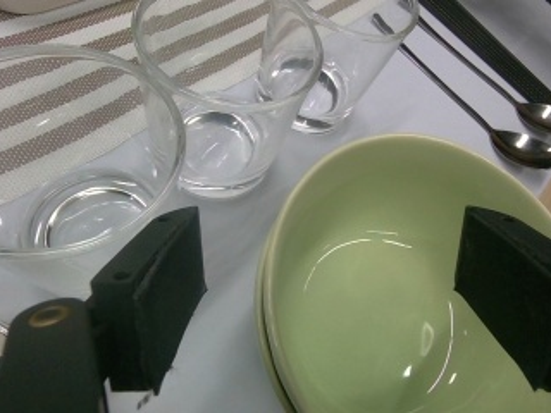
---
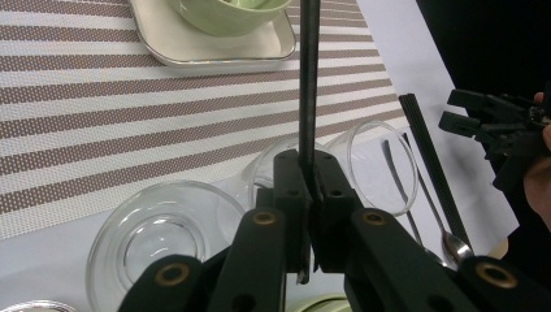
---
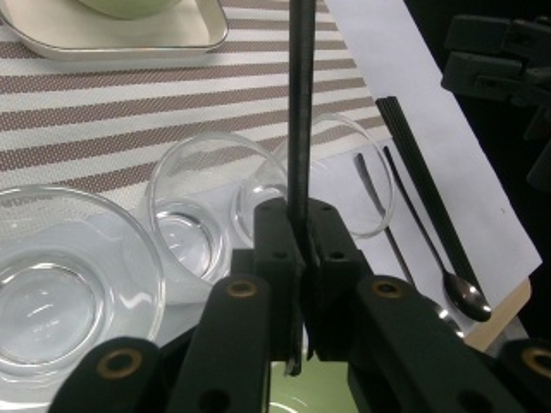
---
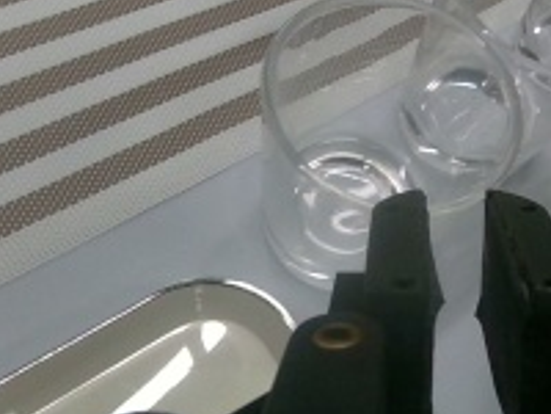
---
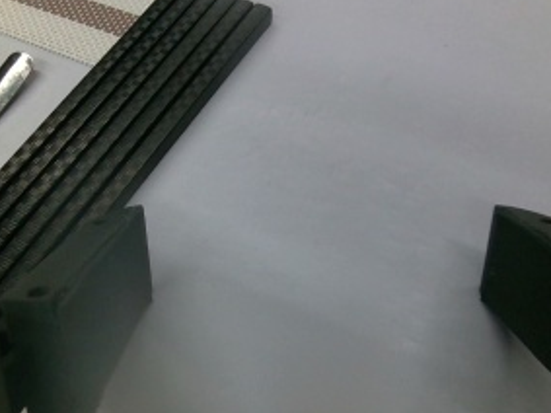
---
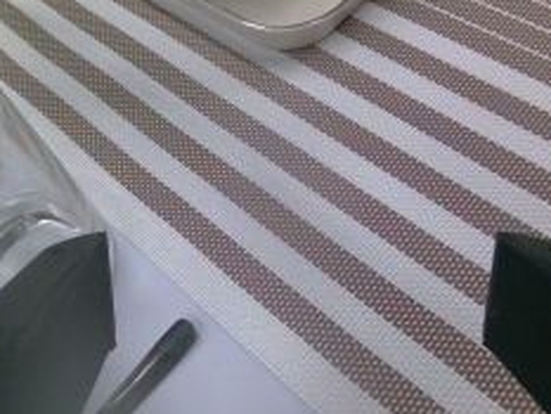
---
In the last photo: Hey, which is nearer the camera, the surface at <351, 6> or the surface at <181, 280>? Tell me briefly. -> The surface at <181, 280> is closer to the camera.
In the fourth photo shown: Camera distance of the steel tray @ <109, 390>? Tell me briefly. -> Looks like 20.1 centimetres.
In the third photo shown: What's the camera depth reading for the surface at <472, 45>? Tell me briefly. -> Somewhere near 30.0 centimetres.
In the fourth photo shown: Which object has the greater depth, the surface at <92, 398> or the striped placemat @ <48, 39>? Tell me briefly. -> the striped placemat @ <48, 39>
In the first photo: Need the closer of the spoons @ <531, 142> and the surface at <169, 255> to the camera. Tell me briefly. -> Should be the surface at <169, 255>.
